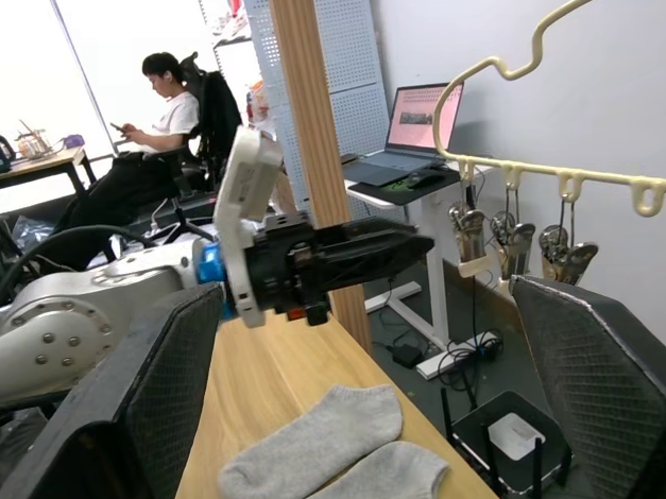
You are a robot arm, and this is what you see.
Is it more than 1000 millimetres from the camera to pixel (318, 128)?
No

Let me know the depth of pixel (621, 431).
Roughly 67 millimetres.

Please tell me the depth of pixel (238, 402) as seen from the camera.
Estimated at 467 millimetres.

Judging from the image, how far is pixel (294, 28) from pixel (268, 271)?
337 millimetres

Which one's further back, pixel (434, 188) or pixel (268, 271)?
Pixel (434, 188) is farther.

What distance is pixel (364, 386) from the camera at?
About 448 millimetres.

